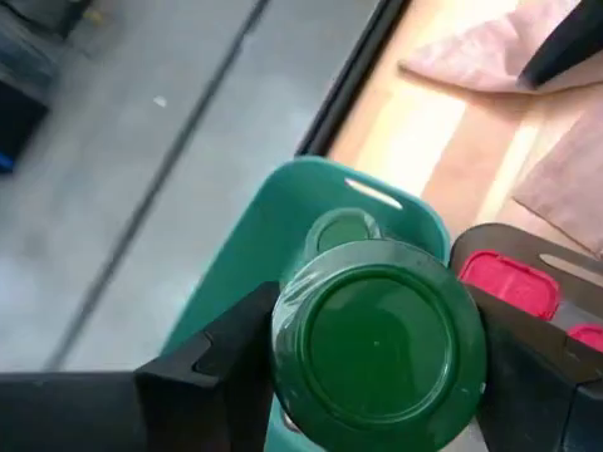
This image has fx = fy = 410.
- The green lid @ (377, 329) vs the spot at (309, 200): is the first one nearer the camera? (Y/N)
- Y
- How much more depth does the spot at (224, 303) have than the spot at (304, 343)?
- Around 24.0 cm
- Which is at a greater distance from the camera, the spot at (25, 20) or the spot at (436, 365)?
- The spot at (25, 20)
